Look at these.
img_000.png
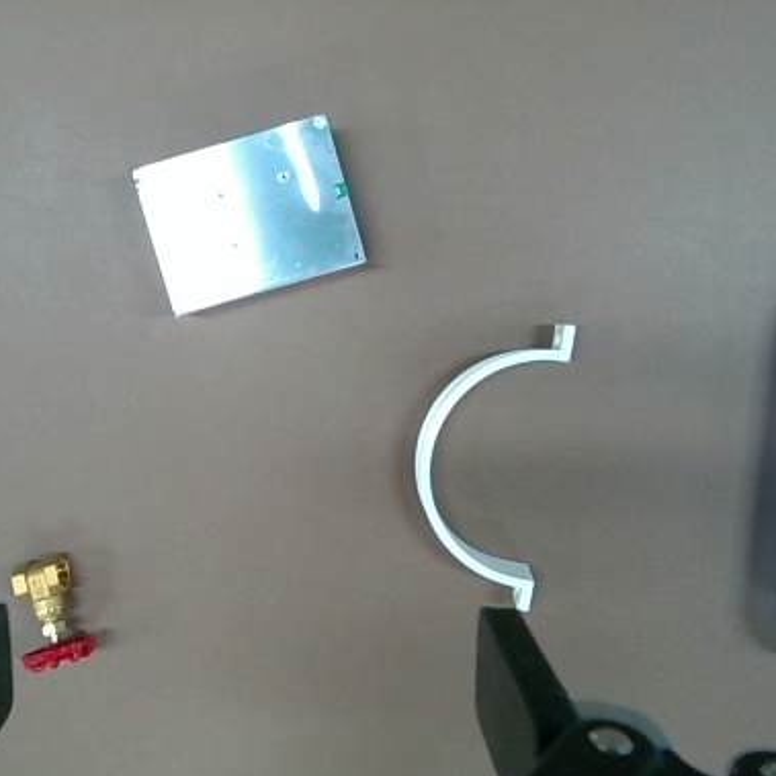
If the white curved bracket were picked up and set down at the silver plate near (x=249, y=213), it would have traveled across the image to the left.
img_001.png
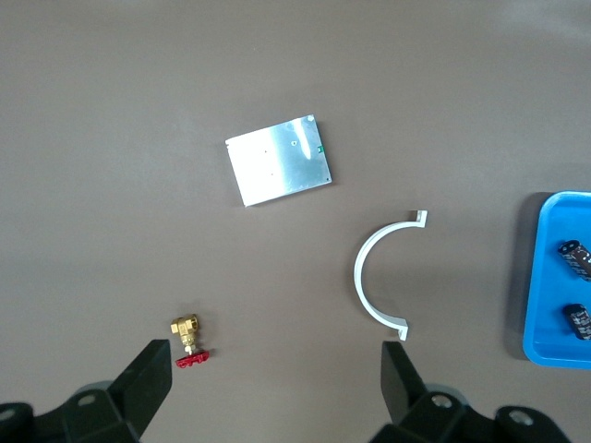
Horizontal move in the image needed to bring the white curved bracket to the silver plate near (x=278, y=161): left.
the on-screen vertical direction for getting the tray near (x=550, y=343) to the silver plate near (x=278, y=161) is up
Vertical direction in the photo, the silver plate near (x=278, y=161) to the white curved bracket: down.
